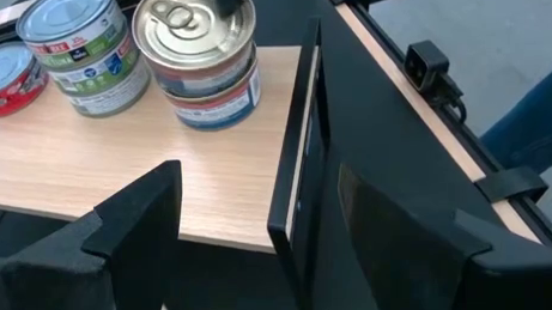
To be level with the red tin at (2, 81), the gripper must still advance 11.2 in.
To line the gripper up with the red tin at (2, 81), it needs to move 9.2 in left.
